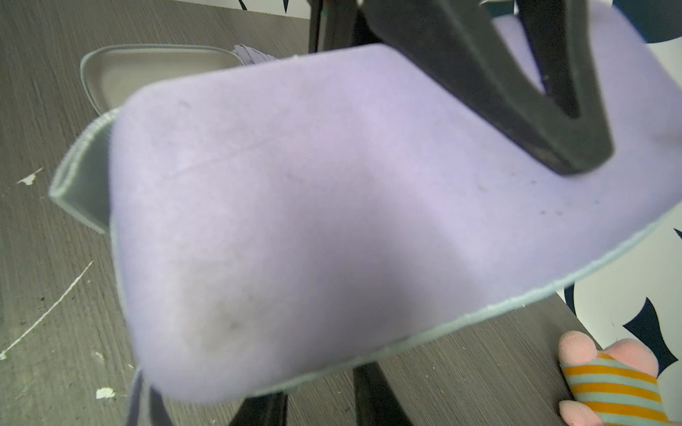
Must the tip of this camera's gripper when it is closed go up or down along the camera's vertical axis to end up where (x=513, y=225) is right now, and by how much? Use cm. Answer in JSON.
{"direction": "up", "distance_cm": 4.8}

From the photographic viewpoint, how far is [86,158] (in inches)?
2.55

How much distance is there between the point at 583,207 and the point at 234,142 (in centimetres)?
9.8

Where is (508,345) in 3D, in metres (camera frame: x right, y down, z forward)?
(0.237, 0.160, 0.313)

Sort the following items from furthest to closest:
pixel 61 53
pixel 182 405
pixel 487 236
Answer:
pixel 61 53
pixel 182 405
pixel 487 236

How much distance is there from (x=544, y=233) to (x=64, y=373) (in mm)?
281

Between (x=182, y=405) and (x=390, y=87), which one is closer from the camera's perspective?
(x=390, y=87)

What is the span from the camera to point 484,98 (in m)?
0.071

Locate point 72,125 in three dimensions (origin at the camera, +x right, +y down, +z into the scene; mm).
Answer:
(-269, -88, 250)

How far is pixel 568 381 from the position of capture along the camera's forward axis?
31.7 centimetres

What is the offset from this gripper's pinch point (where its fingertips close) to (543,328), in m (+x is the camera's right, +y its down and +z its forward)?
(0.317, 0.106, 0.257)

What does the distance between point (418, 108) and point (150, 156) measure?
0.075 meters

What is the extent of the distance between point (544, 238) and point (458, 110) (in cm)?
4.1

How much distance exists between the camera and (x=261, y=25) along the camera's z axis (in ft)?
1.582

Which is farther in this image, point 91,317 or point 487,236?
point 91,317

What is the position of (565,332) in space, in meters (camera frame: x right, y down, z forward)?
(0.364, 0.167, 0.366)

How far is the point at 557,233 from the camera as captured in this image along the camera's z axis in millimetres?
65

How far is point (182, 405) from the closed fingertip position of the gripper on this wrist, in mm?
163

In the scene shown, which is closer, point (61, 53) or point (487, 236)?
point (487, 236)

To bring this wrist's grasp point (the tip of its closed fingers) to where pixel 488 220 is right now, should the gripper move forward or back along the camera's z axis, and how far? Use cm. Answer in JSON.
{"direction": "back", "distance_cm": 3.1}

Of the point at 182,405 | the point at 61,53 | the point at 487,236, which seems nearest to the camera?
the point at 487,236

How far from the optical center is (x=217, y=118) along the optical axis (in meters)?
0.064

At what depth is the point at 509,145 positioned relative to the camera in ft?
0.235

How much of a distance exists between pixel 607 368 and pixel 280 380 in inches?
18.08

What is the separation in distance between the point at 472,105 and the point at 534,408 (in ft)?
1.244

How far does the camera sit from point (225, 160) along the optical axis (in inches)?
2.38

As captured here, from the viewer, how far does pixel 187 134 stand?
0.061m
